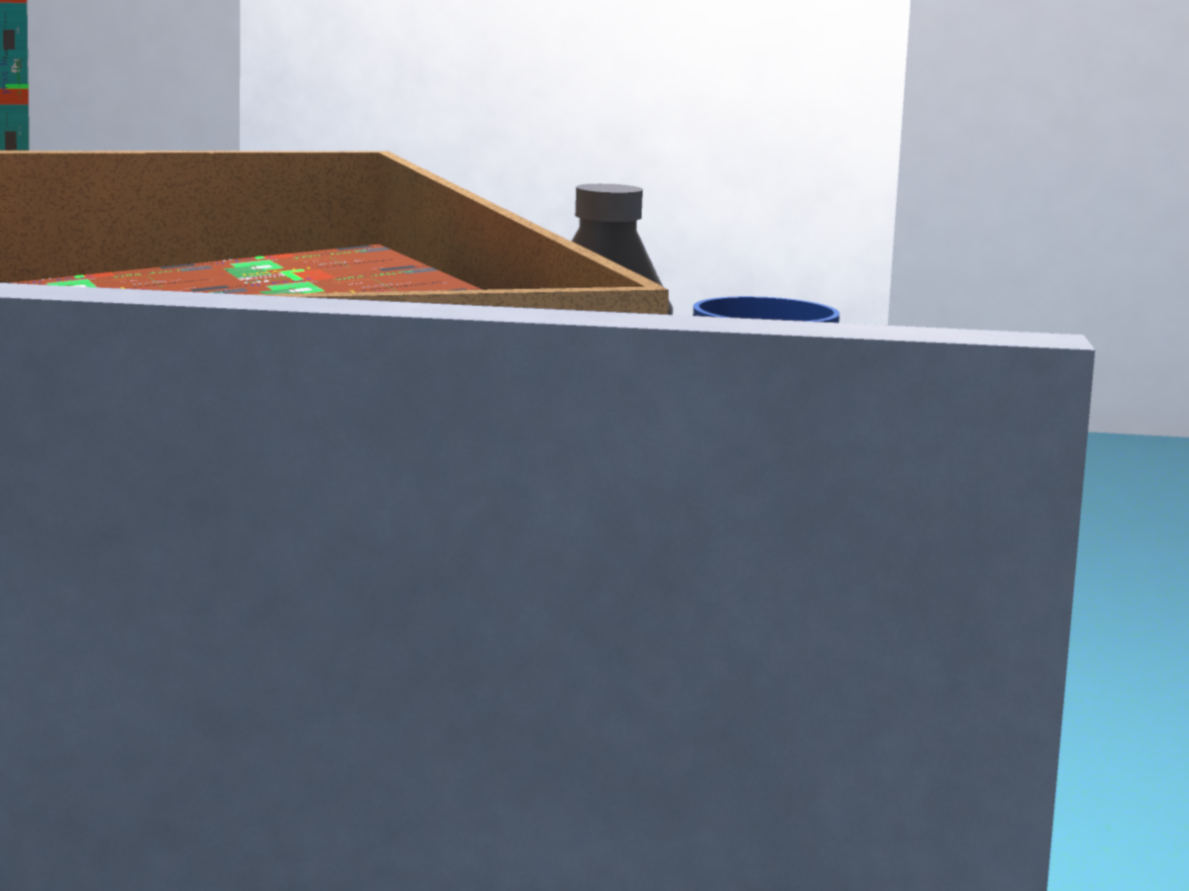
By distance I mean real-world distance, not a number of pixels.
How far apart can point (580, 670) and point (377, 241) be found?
0.63 m

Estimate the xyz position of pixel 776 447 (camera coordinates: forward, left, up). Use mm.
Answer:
(612, -46, -1)

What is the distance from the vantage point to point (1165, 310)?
4544 millimetres

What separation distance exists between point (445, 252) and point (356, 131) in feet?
5.00

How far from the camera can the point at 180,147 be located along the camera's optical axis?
4.61 metres

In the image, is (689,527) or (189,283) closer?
(689,527)

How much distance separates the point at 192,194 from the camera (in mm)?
1188

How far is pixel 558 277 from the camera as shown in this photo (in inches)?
37.44

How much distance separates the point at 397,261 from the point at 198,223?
0.20m

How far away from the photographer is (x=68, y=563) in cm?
62.8

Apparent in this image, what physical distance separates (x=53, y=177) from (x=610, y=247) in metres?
0.28

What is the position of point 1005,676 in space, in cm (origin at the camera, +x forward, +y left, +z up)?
(62.2, -10.5, -5.9)

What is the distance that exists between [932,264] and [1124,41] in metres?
0.53

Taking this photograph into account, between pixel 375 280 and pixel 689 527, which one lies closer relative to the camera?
pixel 689 527

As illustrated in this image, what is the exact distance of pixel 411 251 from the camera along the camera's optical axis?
1161 millimetres

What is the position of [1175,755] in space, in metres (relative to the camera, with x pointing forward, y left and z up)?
(2.908, -0.694, -0.371)

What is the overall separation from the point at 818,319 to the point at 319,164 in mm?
288

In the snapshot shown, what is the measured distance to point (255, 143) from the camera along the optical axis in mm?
2606

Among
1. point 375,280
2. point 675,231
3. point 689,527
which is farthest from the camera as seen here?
point 675,231

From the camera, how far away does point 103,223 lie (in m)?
1.18

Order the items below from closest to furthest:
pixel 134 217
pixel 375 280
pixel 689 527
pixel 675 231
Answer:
pixel 689 527, pixel 375 280, pixel 134 217, pixel 675 231

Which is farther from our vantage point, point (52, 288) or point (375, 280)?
point (375, 280)

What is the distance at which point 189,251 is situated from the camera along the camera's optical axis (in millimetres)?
1194
